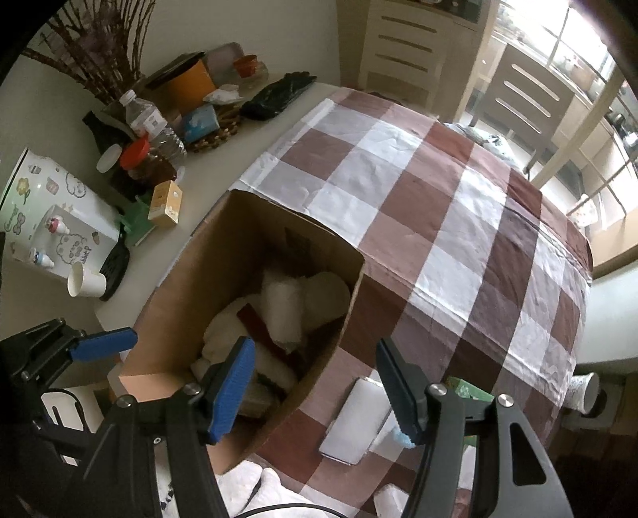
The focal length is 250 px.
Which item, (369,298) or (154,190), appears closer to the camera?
(369,298)

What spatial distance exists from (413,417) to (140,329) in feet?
0.768

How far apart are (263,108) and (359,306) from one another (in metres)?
0.464

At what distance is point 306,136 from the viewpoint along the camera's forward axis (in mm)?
435

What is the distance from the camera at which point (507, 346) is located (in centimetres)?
29.8

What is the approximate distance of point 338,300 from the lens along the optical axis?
0.869 ft

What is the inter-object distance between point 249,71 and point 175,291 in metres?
0.626

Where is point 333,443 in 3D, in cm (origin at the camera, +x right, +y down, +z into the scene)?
(2.8, 23.5, 28.5)

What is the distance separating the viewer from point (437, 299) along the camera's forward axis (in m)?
0.332

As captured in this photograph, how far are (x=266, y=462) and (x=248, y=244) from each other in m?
0.322

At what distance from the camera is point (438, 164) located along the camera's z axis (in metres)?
0.394

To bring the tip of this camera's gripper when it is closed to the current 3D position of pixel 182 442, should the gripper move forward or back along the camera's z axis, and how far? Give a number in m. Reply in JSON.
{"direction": "back", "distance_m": 0.079}

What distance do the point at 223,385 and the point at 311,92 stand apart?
0.645 meters

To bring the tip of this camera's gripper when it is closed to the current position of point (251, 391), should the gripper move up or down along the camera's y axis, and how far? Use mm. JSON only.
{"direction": "down", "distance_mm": 101}

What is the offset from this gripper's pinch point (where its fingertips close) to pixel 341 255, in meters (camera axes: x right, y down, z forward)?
(0.023, -0.055, 0.087)

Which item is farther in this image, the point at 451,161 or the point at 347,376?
the point at 451,161

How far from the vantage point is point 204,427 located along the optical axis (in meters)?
0.061

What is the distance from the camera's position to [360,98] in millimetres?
461

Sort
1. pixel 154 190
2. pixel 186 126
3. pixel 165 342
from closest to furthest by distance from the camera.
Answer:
pixel 165 342 → pixel 154 190 → pixel 186 126

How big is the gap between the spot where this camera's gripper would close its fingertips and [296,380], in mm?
176

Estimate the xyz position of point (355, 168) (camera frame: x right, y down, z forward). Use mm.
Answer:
(73, -191, 404)

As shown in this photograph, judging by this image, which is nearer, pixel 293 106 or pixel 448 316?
pixel 448 316

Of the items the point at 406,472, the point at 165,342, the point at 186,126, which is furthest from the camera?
the point at 186,126

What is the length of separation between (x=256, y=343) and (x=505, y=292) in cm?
39.8

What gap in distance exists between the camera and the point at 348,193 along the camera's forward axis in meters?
0.391

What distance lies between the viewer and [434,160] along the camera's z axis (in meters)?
0.397

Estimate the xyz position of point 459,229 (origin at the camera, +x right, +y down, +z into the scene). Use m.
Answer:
(0.246, -0.078, 0.357)
